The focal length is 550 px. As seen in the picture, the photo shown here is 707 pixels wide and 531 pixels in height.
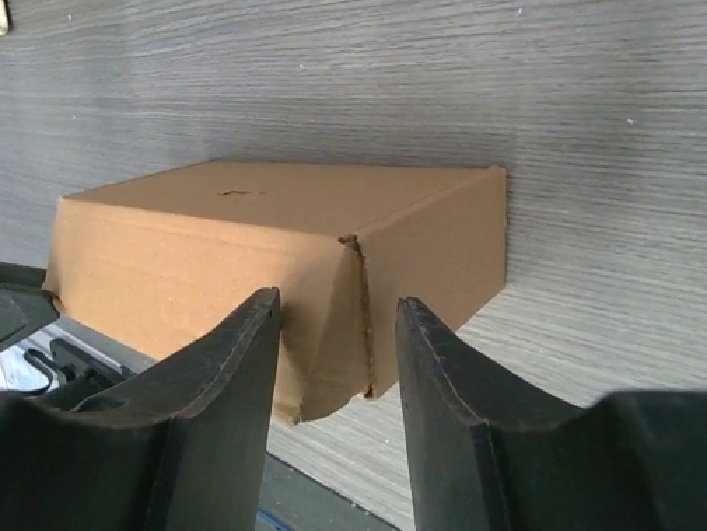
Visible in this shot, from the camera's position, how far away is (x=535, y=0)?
0.18 meters

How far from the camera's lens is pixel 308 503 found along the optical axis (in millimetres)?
368

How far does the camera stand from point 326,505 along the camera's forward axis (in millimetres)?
356

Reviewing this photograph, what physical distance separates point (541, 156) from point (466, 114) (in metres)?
0.03

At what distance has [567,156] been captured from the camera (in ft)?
0.63

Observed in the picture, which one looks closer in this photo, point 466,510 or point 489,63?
point 466,510

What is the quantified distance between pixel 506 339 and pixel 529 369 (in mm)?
15

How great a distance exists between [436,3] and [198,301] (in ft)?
0.46

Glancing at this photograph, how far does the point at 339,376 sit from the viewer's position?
5.72 inches

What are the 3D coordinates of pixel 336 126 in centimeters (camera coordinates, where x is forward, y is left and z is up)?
(25.2, 0.8, 6.4)

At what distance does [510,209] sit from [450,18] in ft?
0.25

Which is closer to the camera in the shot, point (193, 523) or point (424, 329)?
point (193, 523)

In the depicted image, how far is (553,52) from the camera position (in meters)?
0.18

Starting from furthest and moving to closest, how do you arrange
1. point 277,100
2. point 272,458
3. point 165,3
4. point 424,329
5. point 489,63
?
point 272,458, point 165,3, point 277,100, point 489,63, point 424,329

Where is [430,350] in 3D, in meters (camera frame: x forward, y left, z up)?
(0.102, -0.014, -0.016)

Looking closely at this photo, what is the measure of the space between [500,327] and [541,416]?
16.6cm

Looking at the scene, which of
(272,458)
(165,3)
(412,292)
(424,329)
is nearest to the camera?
(424,329)

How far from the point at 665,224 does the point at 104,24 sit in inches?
13.37

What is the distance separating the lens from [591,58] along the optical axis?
17.7 cm

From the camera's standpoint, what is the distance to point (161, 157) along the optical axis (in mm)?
348

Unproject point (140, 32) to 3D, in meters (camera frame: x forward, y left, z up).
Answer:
(0.321, 0.128, 0.140)

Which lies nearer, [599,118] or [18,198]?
[599,118]

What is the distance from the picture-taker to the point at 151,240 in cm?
19.6
